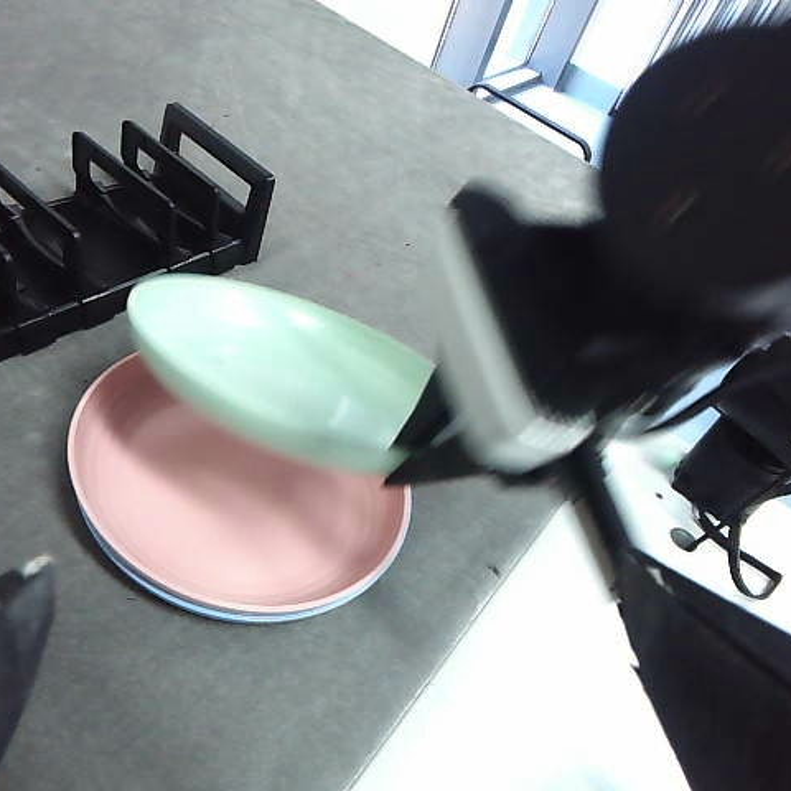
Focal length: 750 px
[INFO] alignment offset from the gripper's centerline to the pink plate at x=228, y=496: left by 6.7 cm, down by 14.3 cm
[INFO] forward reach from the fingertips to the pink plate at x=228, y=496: 29.5 cm
